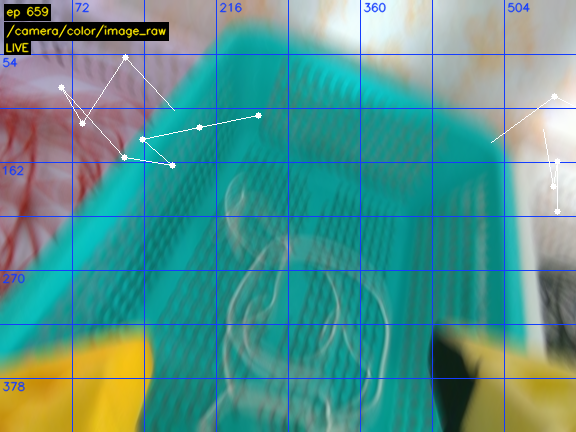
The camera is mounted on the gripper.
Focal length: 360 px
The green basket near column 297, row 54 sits 30.2cm from the camera.
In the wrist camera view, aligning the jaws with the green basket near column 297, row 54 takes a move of 0.7cm right and 6.6cm up.
